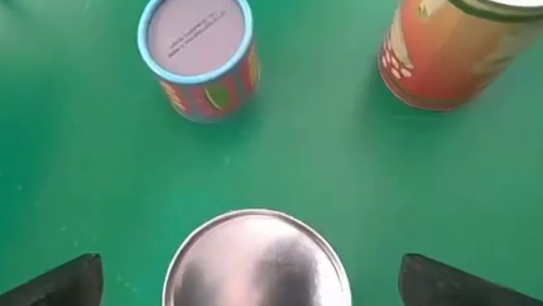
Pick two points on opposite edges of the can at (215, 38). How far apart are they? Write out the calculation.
True size ≈ 5.8 cm
Edges: (157, 76), (251, 16)
Size in the image = sqrt((251 - 157)^2 + (76 - 16)^2) = 112 px
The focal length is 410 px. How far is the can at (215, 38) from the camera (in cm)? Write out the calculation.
Distance = focal length * true size / size in the image = 410 * 5.8 / 112 = 21.2 cm
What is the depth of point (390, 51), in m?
0.232
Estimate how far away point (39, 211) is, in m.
0.273
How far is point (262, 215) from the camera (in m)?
0.160
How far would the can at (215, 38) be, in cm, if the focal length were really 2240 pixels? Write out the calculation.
Distance = focal length * true size / size in the image = 2240 * 5.8 / 112 = 116.0 cm
